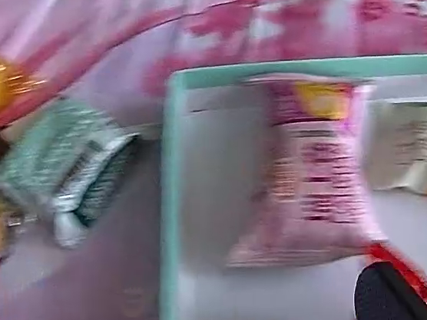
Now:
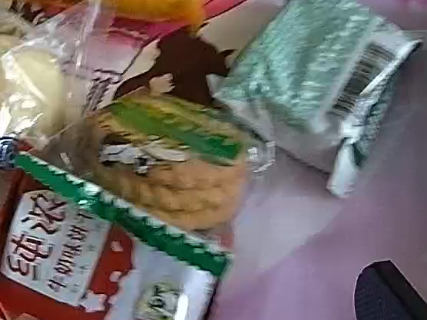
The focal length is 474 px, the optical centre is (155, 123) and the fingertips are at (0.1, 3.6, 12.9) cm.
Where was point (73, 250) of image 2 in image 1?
out of view
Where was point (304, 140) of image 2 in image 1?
[39, 209]
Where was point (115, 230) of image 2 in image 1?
out of view
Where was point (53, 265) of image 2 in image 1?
out of view
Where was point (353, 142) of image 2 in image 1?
[70, 210]
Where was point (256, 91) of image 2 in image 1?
[14, 177]
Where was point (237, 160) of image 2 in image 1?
out of view
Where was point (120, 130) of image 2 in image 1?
out of view
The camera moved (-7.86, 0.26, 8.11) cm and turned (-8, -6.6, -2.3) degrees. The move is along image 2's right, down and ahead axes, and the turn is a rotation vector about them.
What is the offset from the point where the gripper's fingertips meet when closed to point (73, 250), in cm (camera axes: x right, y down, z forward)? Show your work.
Match in image 1: out of view, so can't triangulate
Estimated depth ≈ 13.7 cm
Right of the camera ≈ -2.5 cm
Down from the camera ≈ 3.8 cm
Offset = (right, down, depth) - fingertips = (-2.5, 3.8, 13.7) - (0.1, 3.6, 12.9) = (-2.6, 0.2, 0.8) cm
Would closing now pinch that exact spot? maybe
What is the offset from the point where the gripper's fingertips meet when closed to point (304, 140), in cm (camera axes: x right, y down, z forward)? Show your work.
Match in image 1: (39, 209)
Lens distortion: small
Corrected for the turn = (39, 209) rotated by (8, 6.6, 2.3) degrees = (95, 137)
Shift in x = 95 - 304 = -209 px
Pixels from centre = 95 - 155 = -60 px
Depth = (focal length · move right - pixels from centre · move ahead) / shift = (474 · (-7.86) - (-60) · 8.11) / (-209) = (-3725.64 - (-486.6)) / (-209) = -3239.04 / (-209) = 15.5 cm
Right of the camera = (x - centre x) · depth / focal length = (304 - 155) · 15.5 / 474 = 4.9 cm
Down from the camera = (y - centre y) · depth / focal length = (140 - 123) · 15.5 / 474 = 0.6 cm
Offset = (right, down, depth) - fingertips = (4.9, 0.6, 15.5) - (0.1, 3.6, 12.9) = (4.8, -3.0, 2.6) cm
Would closing now pinch that exact spot? no
